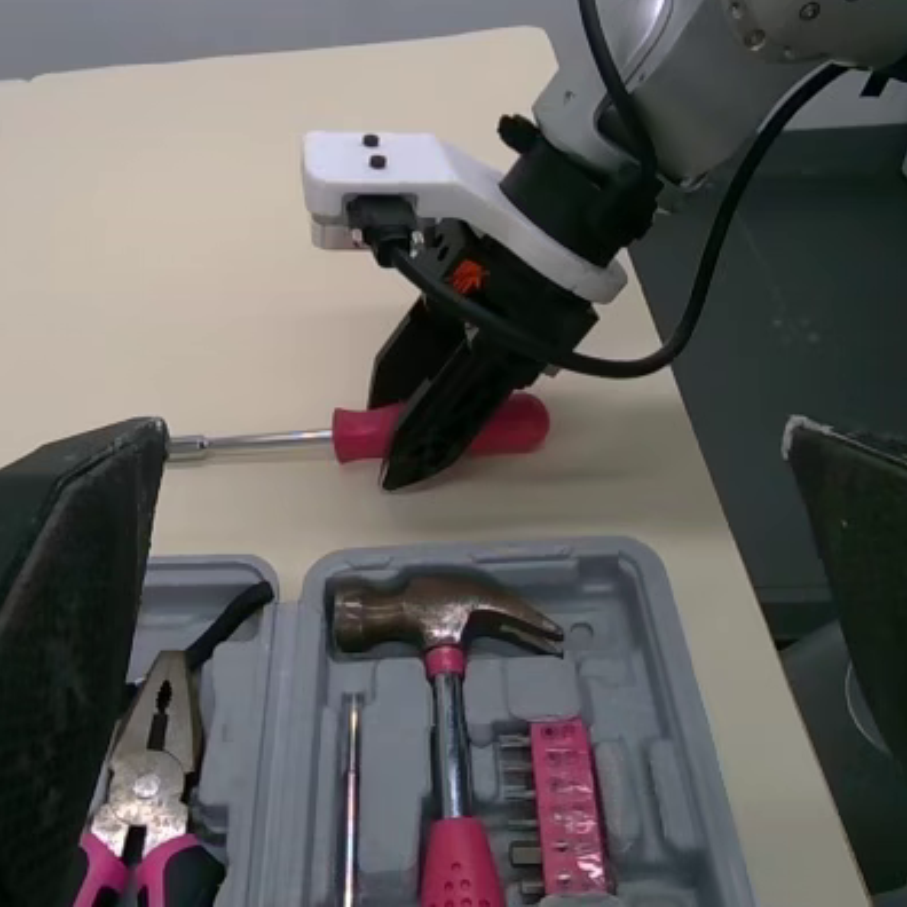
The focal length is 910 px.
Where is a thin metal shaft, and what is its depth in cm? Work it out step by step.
Location: (452, 740)
Edges: (444, 673), (455, 815)
Apparent span = √((455 - 444)² + (815 - 673)²) = 142 px
Actual span ≈ 3.9 cm
Distance = focal length × actual span / apparent span = 910 × 3.9 / 142 = 25.0 cm
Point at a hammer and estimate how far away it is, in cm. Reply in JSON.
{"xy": [436, 614], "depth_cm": 28.6}
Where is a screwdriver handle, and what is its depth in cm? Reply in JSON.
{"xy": [518, 427], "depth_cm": 34.7}
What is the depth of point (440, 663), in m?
0.27
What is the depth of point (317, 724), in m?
0.26
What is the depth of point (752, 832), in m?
0.24
